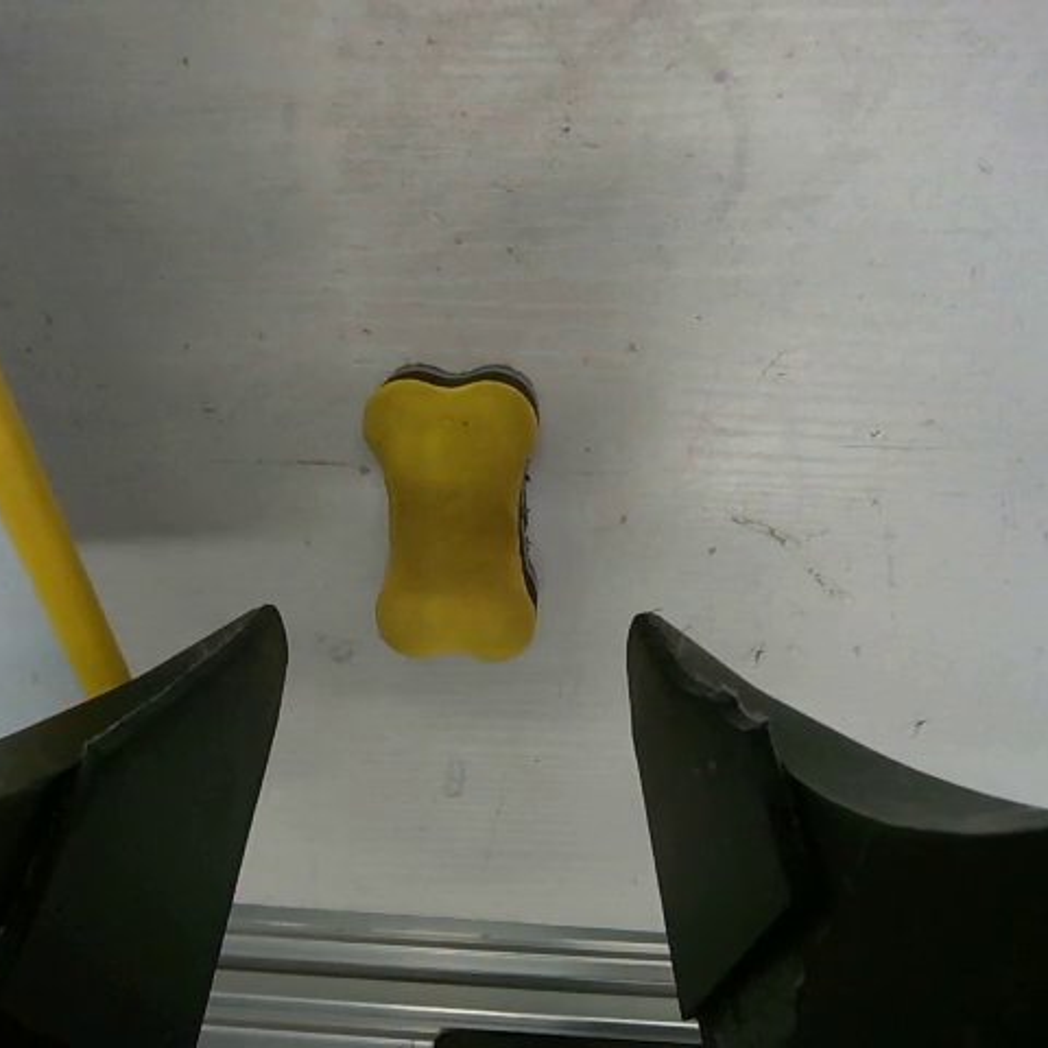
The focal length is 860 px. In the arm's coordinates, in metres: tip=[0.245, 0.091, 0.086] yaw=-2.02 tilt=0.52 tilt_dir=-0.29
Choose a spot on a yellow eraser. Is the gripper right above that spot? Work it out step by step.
Yellow eraser: pixel (453, 437)
Spot straight below the gripper: (485, 518)
Error right in the image ≈ -0.007 m
Error up in the image ≈ 0.020 m
Image right, in the arm's axes = (cos(yaw), sin(yaw)) = (cos(-2.02), sin(-2.02)) = (-0.434, -0.901)
Image up, in the arm's axes = (-sin(yaw), cos(yaw)) = (0.901, -0.434)
Move = error right · image right + error up · image up = -0.007 · (-0.434, -0.901) + 0.020 · (0.901, -0.434) = (0.021, -0.002) m
Goal = tip + move = (0.245, 0.091) + (0.021, -0.002) = (0.266, 0.089) m
Length of the move = √(0.021² + (-0.002)²) = 0.021 m
Lined up (within 0.02 m)? 0.021 ≥ 0.02, so no
